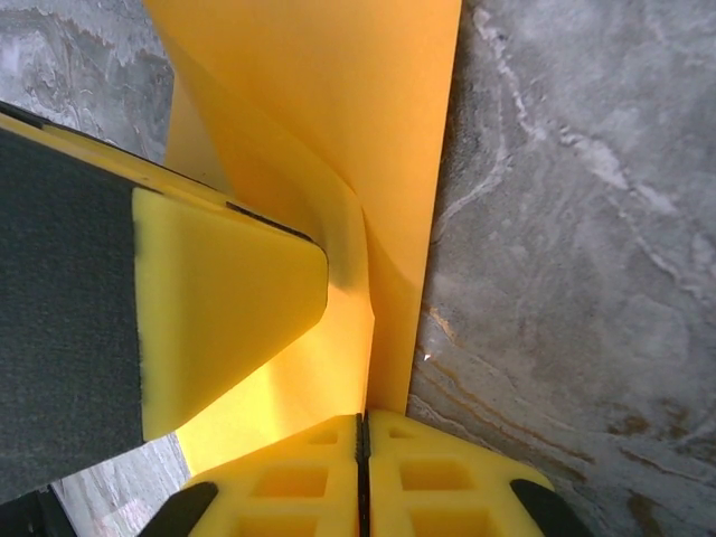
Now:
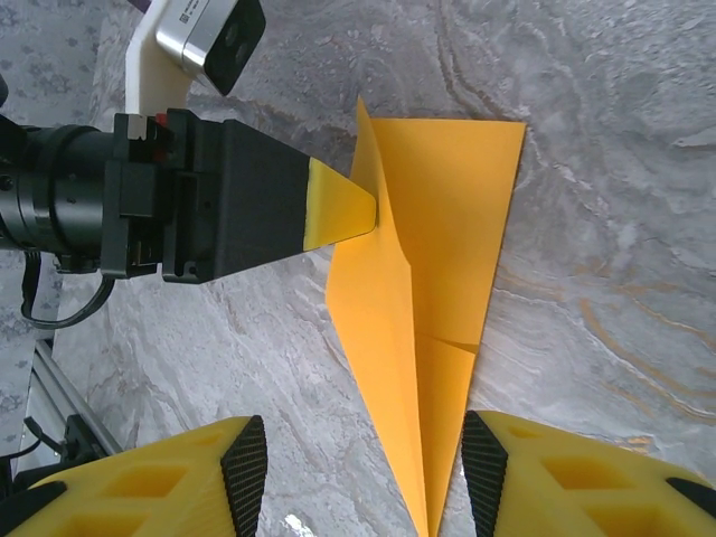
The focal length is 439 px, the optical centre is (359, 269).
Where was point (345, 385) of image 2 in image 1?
hidden
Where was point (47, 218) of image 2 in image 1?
out of view
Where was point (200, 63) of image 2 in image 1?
moved
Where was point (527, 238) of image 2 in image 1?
[500, 320]
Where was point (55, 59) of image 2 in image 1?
out of view
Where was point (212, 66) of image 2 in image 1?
moved
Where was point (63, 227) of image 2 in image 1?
moved
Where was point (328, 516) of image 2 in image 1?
out of view
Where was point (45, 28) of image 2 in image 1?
out of view
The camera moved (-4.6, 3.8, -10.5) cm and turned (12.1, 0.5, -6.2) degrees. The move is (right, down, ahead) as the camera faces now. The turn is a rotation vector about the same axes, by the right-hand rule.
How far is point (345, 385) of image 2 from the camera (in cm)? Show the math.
Same point in image 1: hidden, so can't triangulate
Depth by eye: about 23.3 cm
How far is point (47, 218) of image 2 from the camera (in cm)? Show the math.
Same point in image 1: out of view, so can't triangulate
Depth by eye: about 17.0 cm
